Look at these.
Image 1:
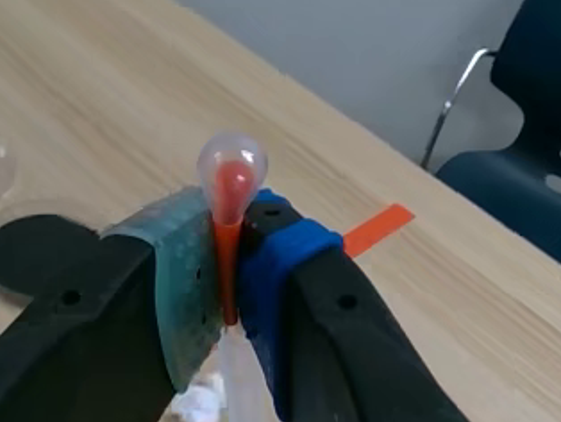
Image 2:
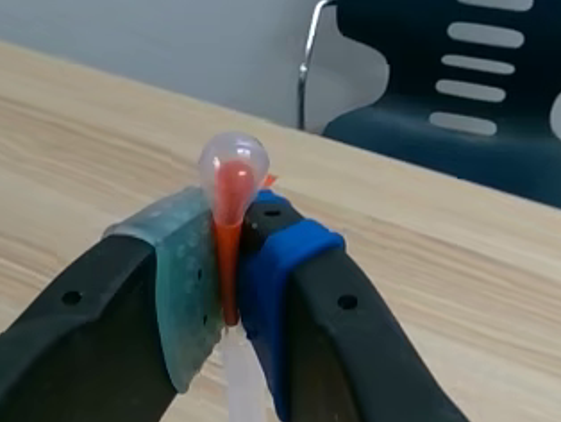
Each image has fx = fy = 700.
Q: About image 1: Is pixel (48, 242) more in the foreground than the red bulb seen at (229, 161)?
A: no
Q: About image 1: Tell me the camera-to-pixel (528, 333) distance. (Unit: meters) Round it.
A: Estimated at 0.50 m.
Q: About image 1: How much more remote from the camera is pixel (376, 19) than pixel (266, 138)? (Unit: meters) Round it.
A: Looks like 0.56 m.
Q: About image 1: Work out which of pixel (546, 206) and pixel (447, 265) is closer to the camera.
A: Pixel (447, 265), I think.
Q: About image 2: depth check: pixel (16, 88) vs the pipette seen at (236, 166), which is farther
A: Pixel (16, 88) is the more distant one.
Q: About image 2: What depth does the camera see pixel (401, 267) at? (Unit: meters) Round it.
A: Somewhere near 0.39 m.
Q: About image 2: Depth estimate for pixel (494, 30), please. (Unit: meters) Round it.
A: Around 0.98 m.
